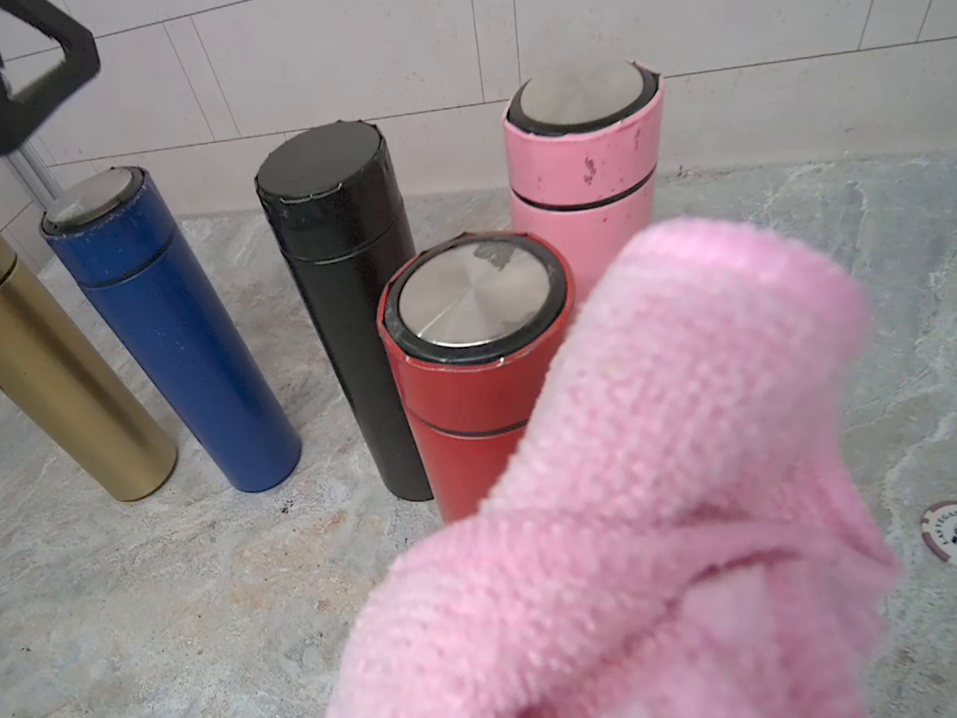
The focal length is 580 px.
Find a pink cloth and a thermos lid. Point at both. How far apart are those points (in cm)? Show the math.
Pink cloth: at (518, 648), depth ≈ 6.0 cm
Thermos lid: at (329, 193), depth ≈ 23.2 cm
Offset across the image ≈ 11.8 cm
Depth offset = 23.2 - 6.0 = 17.2 cm
Distance = √(offset across the image² + depth offset²) = √(11.8² + 17.2²) = 20.9 cm
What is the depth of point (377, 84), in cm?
58.7
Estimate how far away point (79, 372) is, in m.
0.413
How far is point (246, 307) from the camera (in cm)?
60.5
